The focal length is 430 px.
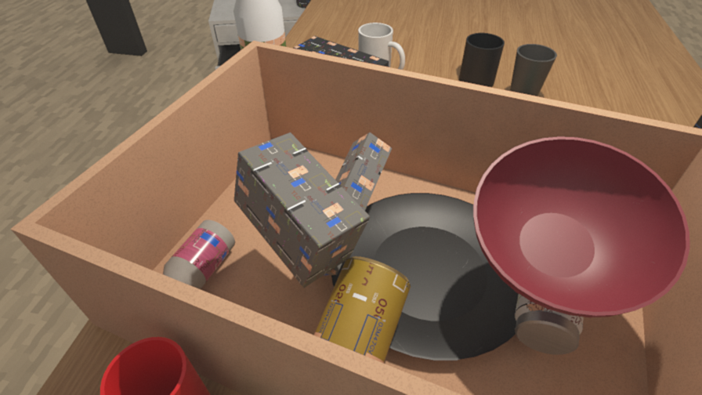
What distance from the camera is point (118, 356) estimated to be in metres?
0.358

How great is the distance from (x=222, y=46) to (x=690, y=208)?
1.883m

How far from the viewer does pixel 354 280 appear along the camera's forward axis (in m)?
0.421

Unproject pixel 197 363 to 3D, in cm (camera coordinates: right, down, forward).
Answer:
(-15.4, 16.6, 42.8)

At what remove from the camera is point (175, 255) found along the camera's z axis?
0.505 meters

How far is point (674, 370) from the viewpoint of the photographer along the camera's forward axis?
15.78 inches

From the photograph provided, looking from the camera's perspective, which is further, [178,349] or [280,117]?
[280,117]

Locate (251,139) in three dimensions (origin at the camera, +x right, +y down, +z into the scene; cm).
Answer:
(-15.8, -9.3, 68.2)

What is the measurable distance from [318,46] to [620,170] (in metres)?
0.593

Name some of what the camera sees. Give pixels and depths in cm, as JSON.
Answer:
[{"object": "mug", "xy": [481, 59], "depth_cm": 80.9}, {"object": "bowl", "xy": [580, 227], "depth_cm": 45.9}, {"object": "box", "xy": [298, 207], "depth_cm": 38.8}, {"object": "bottle", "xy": [200, 254], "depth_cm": 50.6}]

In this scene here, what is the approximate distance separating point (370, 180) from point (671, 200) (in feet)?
0.985

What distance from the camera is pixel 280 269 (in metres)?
0.547

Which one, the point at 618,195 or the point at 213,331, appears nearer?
the point at 213,331

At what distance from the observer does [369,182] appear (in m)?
0.517

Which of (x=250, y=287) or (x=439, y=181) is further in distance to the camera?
(x=439, y=181)

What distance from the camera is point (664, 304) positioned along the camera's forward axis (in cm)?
45.7

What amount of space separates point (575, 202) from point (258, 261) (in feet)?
1.264

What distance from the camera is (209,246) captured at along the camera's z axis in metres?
0.517
